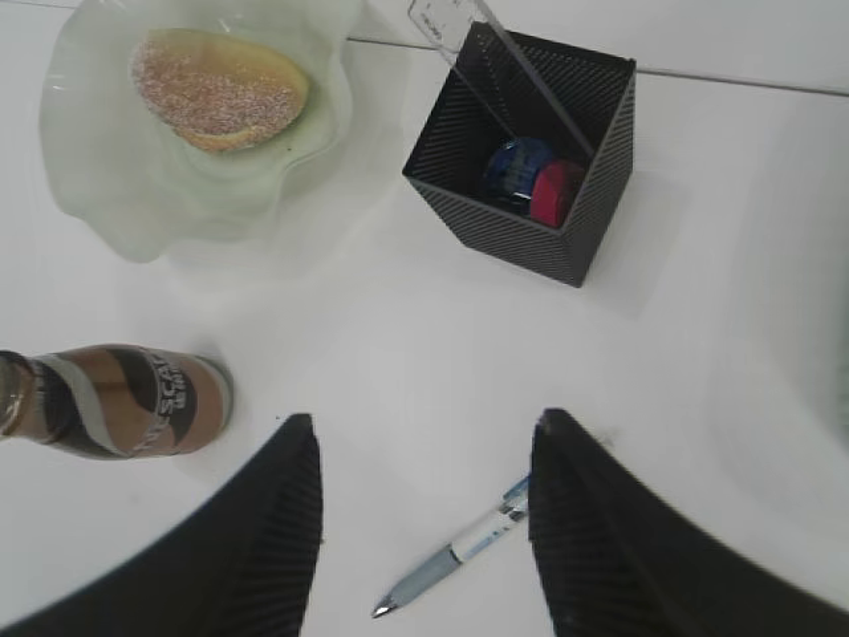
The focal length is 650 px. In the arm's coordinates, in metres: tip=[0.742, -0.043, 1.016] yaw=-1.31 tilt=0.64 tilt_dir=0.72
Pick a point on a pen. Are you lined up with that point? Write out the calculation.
Pen: pixel (511, 511)
Spot straight below the gripper: (549, 399)
Gap right in the image ≈ -0.020 m
Gap up in the image ≈ -0.057 m
Image right, in the arm's axes = (cos(yaw), sin(yaw)) = (cos(-1.31), sin(-1.31)) = (0.258, -0.966)
Image up, in the arm's axes = (-sin(yaw), cos(yaw)) = (0.966, 0.258)
Move = gap right · image right + gap up · image up = -0.020 · (0.258, -0.966) + (-0.057) · (0.966, 0.258) = (-0.060, 0.005) m
New position = tip + move = (0.742, -0.043) + (-0.060, 0.005) = (0.682, -0.038) m
Length of the move = √((-0.060)² + 0.005²) = 0.060 m
Lined up (within 0.02 m)? 0.060 ≥ 0.02, so no
